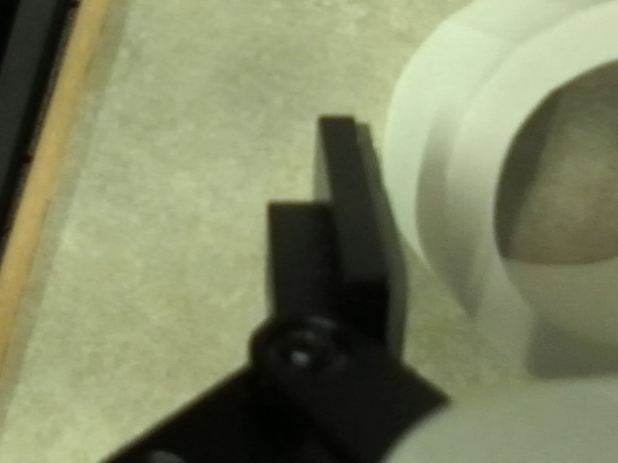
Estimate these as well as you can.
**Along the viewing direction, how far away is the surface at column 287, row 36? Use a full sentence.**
The distance from the camera to the surface at column 287, row 36 is 18.3 cm.

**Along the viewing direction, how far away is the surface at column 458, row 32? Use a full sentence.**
The distance from the camera to the surface at column 458, row 32 is 17.5 cm.

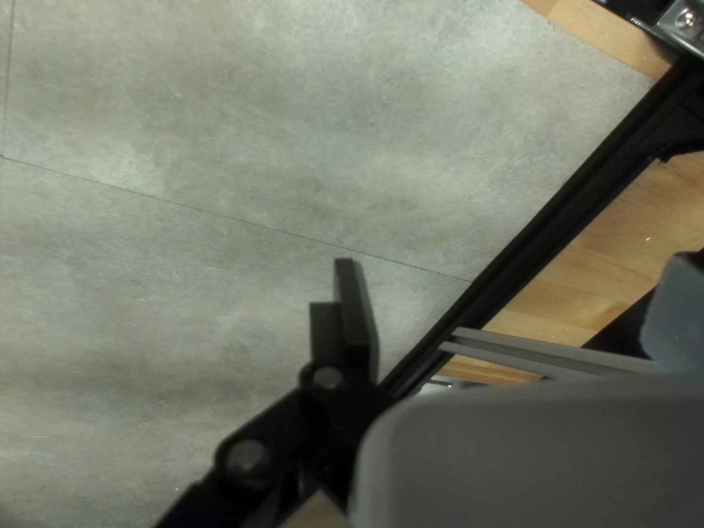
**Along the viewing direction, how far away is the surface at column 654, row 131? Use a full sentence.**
The distance from the camera to the surface at column 654, row 131 is 29.5 cm.

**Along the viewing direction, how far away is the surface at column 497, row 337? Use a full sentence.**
The distance from the camera to the surface at column 497, row 337 is 36.2 cm.

